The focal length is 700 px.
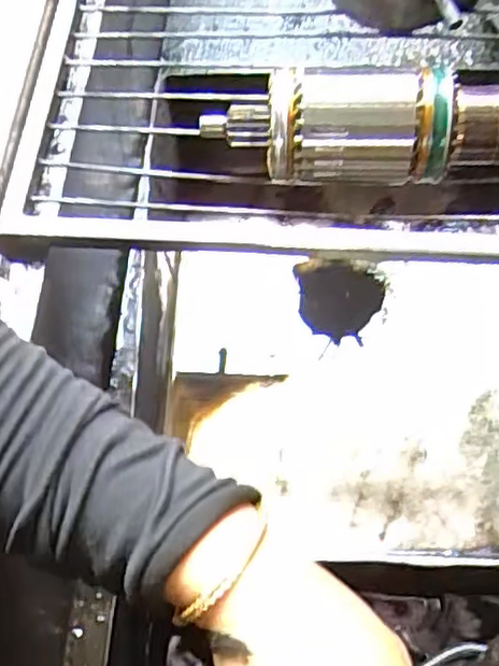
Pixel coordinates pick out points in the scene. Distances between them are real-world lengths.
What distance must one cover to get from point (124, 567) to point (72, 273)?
35.4cm

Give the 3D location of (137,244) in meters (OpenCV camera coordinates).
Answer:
(-0.060, -0.047, 0.374)

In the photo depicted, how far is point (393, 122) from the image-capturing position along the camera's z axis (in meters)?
0.35

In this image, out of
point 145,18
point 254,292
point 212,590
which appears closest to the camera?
point 212,590

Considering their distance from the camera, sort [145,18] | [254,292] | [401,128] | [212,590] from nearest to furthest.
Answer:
[212,590] → [401,128] → [145,18] → [254,292]

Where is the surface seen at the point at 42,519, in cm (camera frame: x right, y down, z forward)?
(-7.6, 6.8, 25.7)

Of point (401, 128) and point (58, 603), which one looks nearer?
point (401, 128)

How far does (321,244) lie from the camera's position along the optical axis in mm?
368

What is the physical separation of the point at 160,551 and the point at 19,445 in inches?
2.53

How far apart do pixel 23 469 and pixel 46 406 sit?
2.5cm

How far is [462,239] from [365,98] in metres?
0.09

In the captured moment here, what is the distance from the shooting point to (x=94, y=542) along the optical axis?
25.9 centimetres

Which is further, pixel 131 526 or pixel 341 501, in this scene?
pixel 341 501

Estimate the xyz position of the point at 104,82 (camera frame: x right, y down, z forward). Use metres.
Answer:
(-0.092, -0.160, 0.441)

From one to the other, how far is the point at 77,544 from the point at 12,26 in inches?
53.48

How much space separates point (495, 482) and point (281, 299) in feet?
1.08

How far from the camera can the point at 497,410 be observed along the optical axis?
513 millimetres

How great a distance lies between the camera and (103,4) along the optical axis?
464 mm

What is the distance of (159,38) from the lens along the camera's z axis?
0.44 meters

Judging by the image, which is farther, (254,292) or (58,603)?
(254,292)

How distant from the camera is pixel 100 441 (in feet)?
0.87

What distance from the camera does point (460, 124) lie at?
0.35 m

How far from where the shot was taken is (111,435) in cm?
27.0
